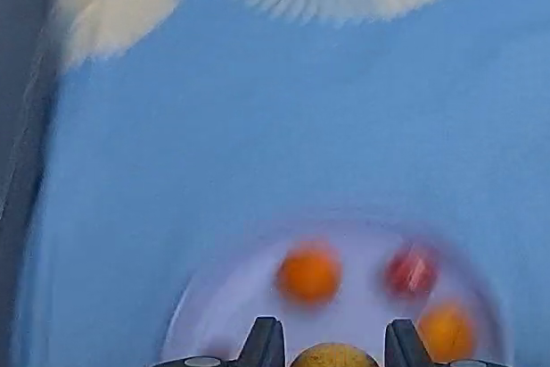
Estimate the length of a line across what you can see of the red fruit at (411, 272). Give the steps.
Physical size ≈ 3.3 cm
Opposite edges: (384, 272), (439, 272)
Apparent size = 439 - 384 = 55 px
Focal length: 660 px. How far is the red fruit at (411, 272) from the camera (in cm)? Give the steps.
Depth = focal length * physical size / apparent size = 660 * 3.3 / 55 = 39.6 cm
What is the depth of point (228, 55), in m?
0.567
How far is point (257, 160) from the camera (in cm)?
49.1
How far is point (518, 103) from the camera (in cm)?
50.2
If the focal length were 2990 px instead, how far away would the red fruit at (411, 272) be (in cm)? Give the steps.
Depth = focal length * physical size / apparent size = 2990 * 3.3 / 55 = 179.4 cm
